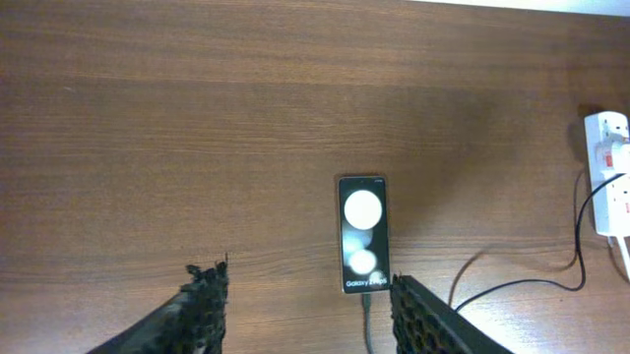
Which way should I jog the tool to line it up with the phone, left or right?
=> Right
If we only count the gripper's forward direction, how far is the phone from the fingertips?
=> 30.9 centimeters
